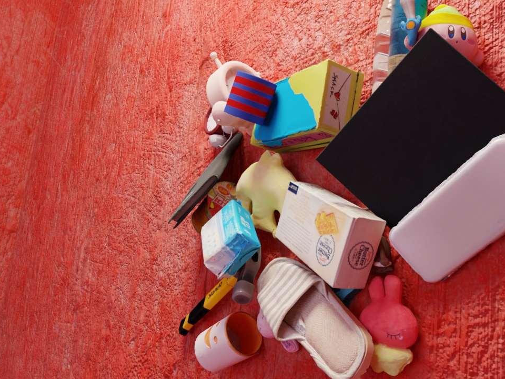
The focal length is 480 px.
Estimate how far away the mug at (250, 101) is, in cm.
87.6
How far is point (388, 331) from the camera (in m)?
0.641
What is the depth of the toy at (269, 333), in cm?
82.6
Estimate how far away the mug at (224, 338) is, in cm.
88.7
